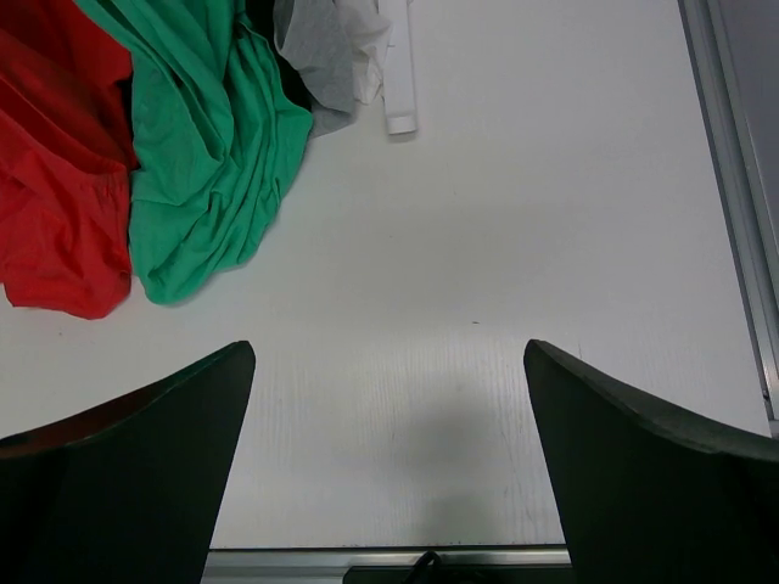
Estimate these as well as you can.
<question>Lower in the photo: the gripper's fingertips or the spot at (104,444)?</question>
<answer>the spot at (104,444)</answer>
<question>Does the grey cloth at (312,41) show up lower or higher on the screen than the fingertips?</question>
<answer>higher</answer>
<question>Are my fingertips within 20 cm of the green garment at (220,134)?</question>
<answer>no</answer>
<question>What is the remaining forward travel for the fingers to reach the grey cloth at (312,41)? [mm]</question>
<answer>about 324 mm</answer>
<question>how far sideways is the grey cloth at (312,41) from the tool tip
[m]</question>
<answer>0.063 m left</answer>
